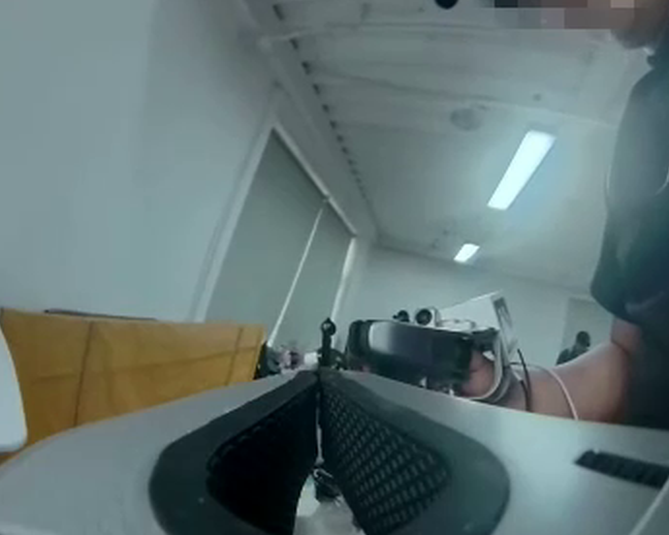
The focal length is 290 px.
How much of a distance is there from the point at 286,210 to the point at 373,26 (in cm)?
180.2

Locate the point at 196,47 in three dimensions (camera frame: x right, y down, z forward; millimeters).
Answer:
(-750, -1211, 1234)

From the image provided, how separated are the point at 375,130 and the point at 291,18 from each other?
4.374ft

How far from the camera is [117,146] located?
1046 mm

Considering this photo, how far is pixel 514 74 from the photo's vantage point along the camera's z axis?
1640 mm

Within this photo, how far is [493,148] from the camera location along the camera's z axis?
243.5 centimetres

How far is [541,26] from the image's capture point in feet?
4.034

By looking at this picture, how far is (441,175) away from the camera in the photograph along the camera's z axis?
121.30 inches

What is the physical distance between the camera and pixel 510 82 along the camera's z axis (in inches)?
67.54

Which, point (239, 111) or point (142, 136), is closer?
point (142, 136)

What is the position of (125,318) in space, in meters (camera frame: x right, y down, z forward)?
(-1.095, 0.303, 1.331)

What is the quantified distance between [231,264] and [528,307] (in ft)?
15.514

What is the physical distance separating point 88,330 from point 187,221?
841mm

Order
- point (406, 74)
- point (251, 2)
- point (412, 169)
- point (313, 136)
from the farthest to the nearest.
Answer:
1. point (412, 169)
2. point (313, 136)
3. point (406, 74)
4. point (251, 2)

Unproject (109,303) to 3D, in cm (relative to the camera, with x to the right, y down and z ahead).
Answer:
(-111.7, 21.2, 123.4)

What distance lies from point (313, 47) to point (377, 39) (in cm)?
49.4

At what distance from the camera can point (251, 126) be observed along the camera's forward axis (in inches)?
74.84

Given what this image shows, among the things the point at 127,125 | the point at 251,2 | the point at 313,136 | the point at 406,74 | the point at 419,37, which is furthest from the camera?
the point at 313,136

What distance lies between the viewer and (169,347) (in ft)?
4.930

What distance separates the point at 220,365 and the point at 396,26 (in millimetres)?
2613

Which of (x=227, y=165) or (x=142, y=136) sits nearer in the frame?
(x=142, y=136)

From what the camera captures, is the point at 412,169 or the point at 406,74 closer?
the point at 406,74

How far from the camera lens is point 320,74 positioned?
208.1 centimetres
